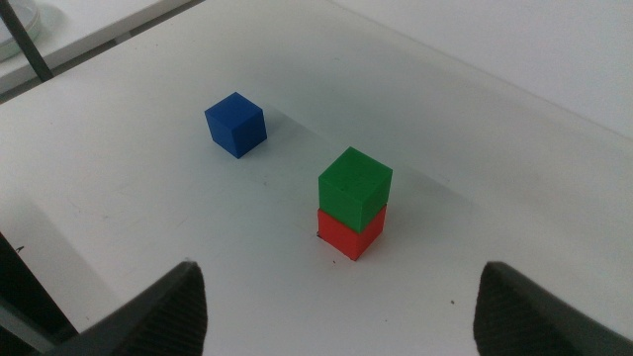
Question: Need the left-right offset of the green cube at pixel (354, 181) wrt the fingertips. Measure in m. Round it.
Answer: right by 0.03

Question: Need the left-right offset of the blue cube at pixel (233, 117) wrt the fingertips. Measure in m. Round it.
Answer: left by 0.11

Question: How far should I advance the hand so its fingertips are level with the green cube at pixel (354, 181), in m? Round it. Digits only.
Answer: 0.27

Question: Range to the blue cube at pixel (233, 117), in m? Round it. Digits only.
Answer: 0.54

